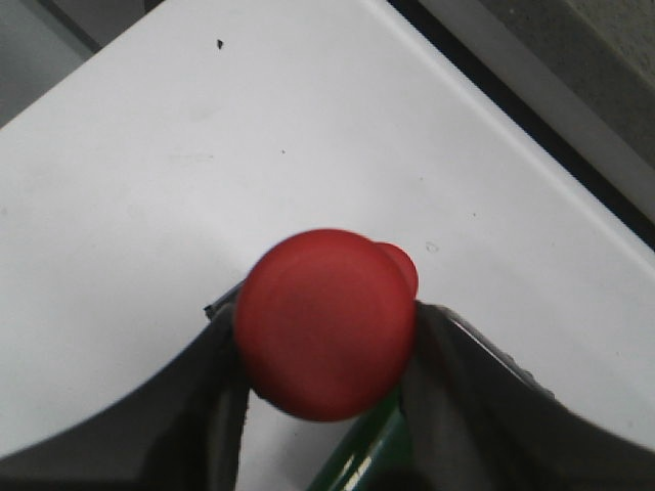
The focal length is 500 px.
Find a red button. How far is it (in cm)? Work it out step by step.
Location: (323, 316)
Opposite edges: (317, 420), (330, 229)
Span in the image = sqrt((330 - 317)**2 + (420 - 229)**2) = 191 px
Actual span ~ 4.0 cm
Distance = focal length * actual span / span in the image = 500 * 4.0 / 191 = 10.5 cm
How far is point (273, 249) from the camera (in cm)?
11.0
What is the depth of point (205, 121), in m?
0.307
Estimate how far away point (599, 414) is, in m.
0.332
